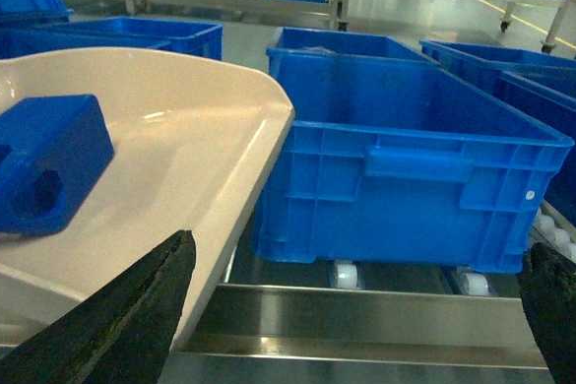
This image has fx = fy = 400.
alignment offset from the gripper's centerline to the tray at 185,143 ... Left 10.6 cm, down 6.8 cm.
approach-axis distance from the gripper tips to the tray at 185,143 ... 18.8 cm.
